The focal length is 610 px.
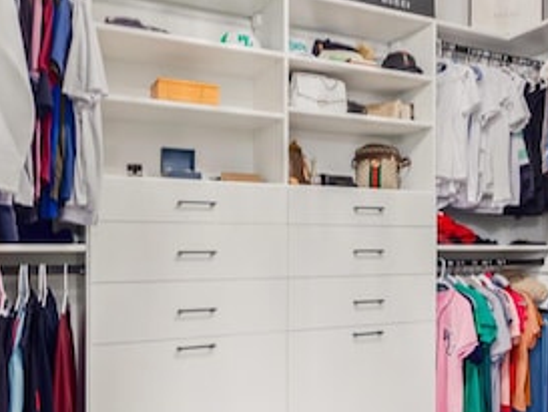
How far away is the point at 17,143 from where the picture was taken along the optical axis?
156 centimetres

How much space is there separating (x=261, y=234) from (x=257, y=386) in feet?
2.02

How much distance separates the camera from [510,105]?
10.1 ft

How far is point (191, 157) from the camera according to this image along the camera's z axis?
8.85ft

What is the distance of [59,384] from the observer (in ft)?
6.95

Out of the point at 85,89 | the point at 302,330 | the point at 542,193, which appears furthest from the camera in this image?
the point at 542,193

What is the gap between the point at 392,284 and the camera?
2733 mm

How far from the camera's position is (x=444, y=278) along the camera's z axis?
298 centimetres

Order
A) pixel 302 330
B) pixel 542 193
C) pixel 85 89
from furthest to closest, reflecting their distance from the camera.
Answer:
pixel 542 193 → pixel 302 330 → pixel 85 89

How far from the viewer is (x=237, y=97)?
113 inches

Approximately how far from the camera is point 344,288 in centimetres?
263

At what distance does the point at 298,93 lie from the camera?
109 inches

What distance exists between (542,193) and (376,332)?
1201mm

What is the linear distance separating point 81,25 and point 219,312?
1116 mm

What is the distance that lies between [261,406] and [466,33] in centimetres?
212

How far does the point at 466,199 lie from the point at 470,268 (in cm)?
46

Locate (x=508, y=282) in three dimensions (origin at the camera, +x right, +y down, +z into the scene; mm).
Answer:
(1211, 395, 3033)

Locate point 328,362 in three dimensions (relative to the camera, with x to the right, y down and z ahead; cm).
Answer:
(24, 68, 257)

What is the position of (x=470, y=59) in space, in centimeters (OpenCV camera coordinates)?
(110, -80, 337)

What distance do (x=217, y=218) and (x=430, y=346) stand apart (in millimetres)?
1207

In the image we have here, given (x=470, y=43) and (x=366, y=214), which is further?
(x=470, y=43)

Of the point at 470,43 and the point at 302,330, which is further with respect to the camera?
the point at 470,43

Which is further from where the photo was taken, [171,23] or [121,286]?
[171,23]
